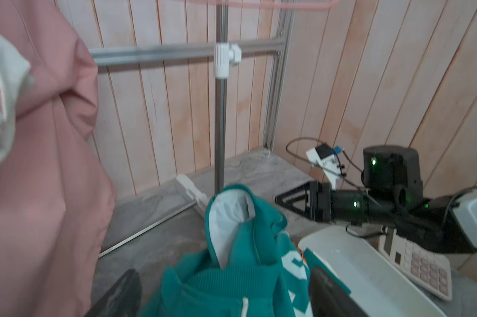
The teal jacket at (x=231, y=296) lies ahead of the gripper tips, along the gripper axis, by 8 cm.
